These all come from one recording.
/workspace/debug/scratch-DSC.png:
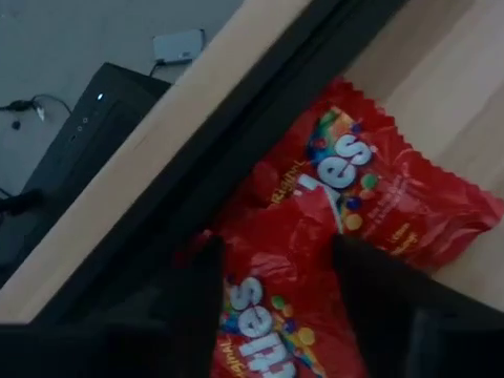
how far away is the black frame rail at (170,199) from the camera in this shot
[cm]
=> 9.9 centimeters, roughly.
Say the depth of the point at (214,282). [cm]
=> Looks like 8.5 centimeters.
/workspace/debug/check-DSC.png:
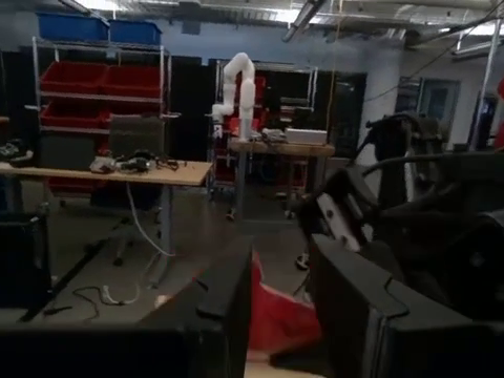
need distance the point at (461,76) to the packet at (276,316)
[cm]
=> Straight line: 583.2 centimeters.
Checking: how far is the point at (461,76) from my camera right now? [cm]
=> Somewhere near 487.4 centimeters.
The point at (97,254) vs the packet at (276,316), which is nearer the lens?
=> Closer: the packet at (276,316)
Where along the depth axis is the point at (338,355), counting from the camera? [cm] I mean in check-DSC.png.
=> 8.1 centimeters, roughly.
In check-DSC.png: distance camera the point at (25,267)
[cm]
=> Close to 192.5 centimeters.
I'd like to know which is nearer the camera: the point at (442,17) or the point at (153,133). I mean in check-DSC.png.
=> I'd say the point at (153,133).
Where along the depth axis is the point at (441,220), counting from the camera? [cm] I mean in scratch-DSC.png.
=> 10.2 centimeters from the camera.
